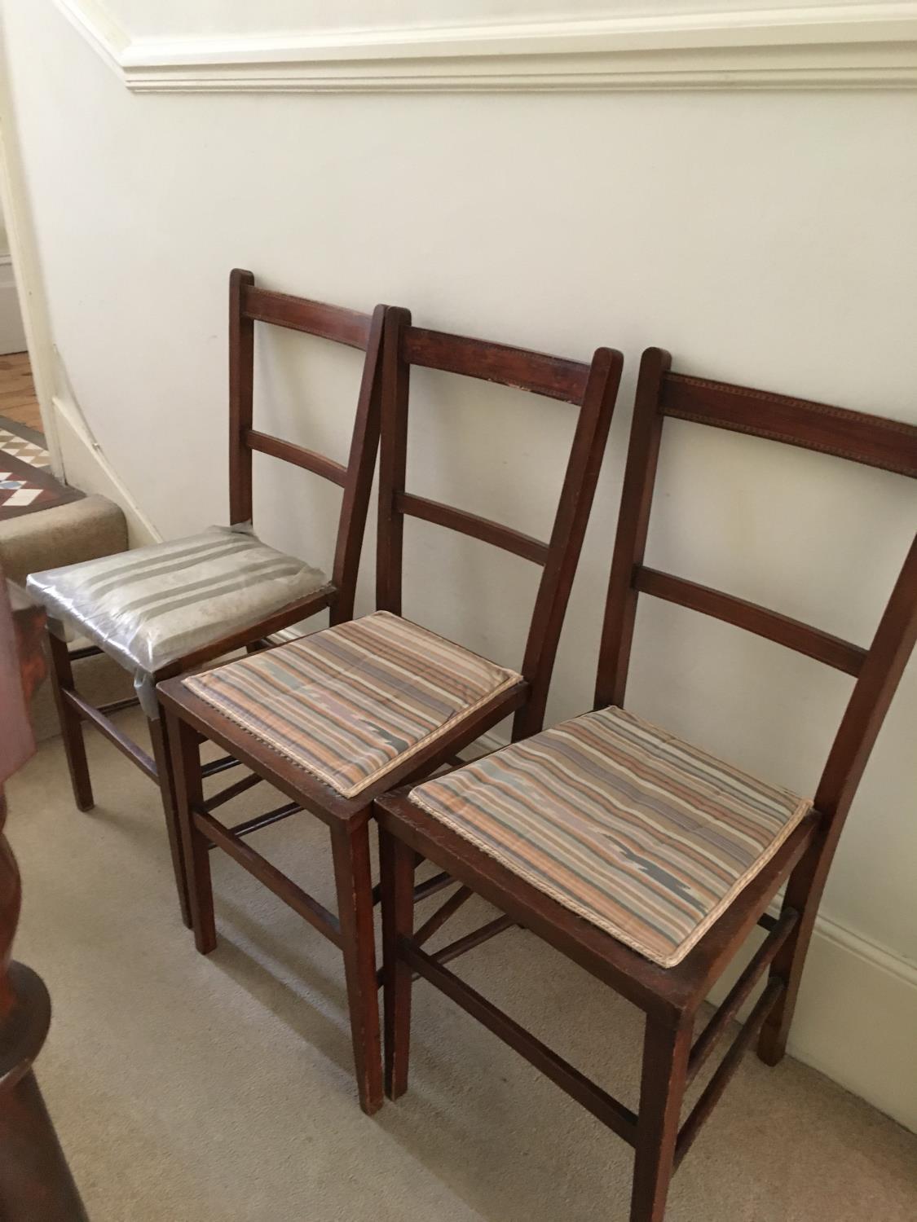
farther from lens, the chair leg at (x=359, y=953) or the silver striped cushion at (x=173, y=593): silver striped cushion
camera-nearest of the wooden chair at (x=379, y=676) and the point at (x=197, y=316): wooden chair at (x=379, y=676)
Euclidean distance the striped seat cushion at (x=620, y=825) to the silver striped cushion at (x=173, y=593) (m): 0.7
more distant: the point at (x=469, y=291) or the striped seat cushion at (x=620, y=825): point at (x=469, y=291)
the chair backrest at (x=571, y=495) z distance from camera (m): 1.5
